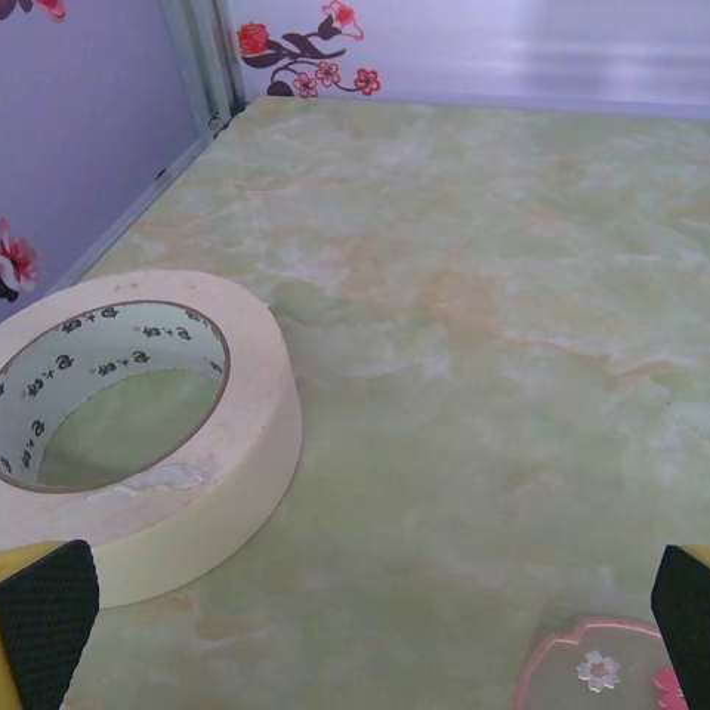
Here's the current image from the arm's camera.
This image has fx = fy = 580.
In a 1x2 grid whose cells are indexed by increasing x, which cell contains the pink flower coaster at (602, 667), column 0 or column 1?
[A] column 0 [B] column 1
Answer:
[B]
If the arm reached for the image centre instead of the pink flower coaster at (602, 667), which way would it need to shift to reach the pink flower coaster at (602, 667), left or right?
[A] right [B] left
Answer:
[A]
